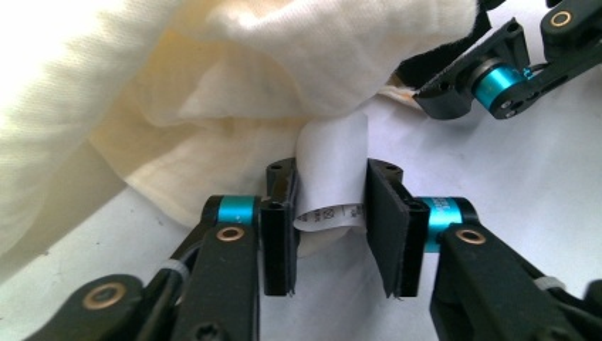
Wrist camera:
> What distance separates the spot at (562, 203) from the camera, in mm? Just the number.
122
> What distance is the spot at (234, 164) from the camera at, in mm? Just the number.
102
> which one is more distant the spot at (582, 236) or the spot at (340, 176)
spot at (582, 236)
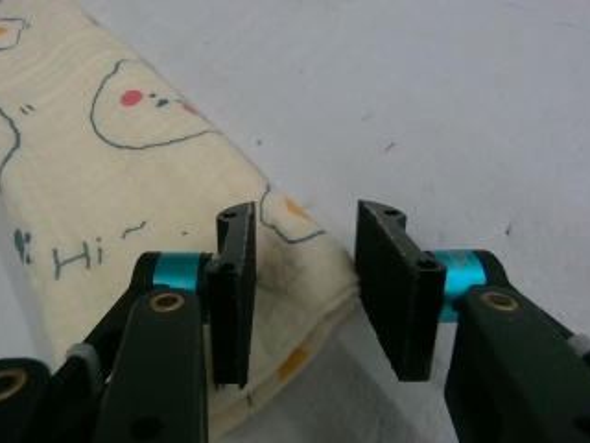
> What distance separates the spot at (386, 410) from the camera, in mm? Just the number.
95
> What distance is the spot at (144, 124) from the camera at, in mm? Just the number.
133
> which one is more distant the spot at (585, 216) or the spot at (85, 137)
spot at (85, 137)
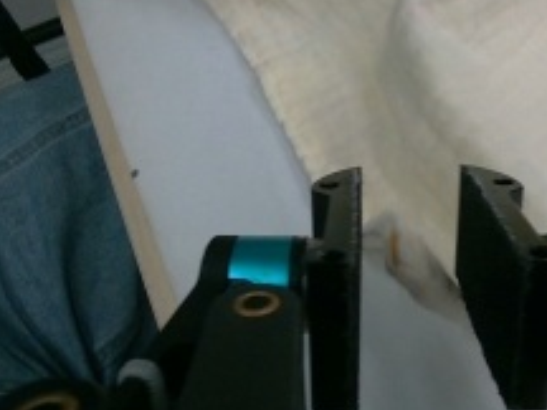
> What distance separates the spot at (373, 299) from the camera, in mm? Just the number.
137
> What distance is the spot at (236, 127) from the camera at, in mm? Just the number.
192
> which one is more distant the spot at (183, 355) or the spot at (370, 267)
spot at (370, 267)
